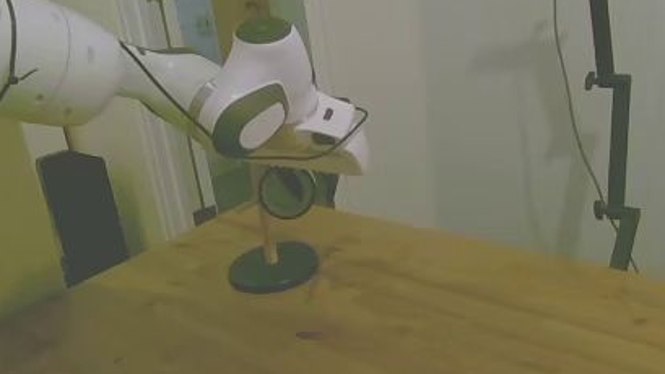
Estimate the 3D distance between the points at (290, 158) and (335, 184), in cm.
8.2
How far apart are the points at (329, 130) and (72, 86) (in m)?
0.36
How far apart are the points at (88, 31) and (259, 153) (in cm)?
41.1
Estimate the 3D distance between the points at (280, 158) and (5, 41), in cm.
48.2
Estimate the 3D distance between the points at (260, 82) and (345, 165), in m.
0.21
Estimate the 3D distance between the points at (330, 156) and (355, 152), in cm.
4.7
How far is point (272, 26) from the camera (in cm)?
76.6
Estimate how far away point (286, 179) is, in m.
0.98
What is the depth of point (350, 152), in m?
0.87
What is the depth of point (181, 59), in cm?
79.3
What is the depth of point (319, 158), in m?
0.91
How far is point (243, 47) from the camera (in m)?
0.75
